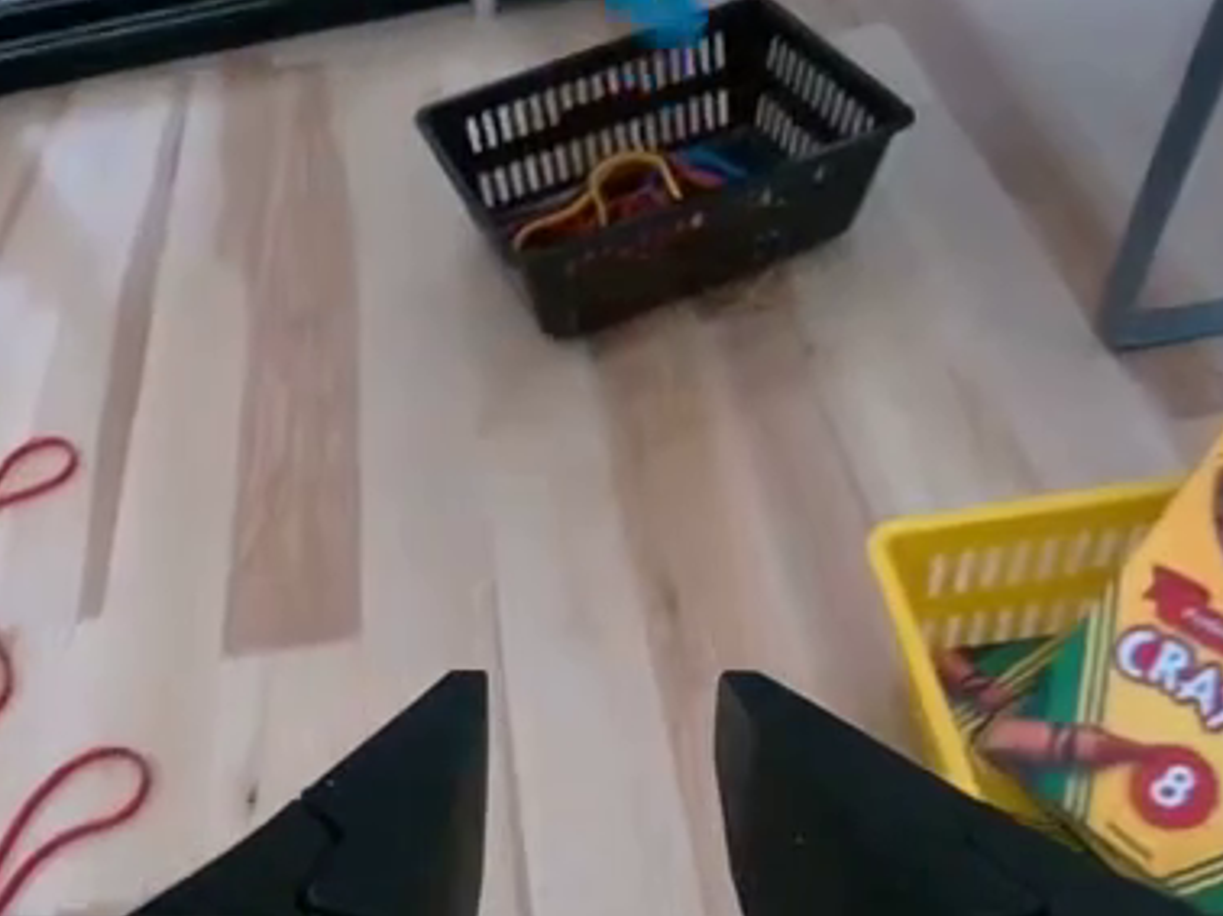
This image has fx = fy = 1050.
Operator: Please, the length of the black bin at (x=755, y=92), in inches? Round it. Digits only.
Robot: 6
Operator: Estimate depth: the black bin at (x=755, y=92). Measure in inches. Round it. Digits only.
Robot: 17
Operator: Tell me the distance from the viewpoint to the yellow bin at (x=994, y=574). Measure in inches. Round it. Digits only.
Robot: 11
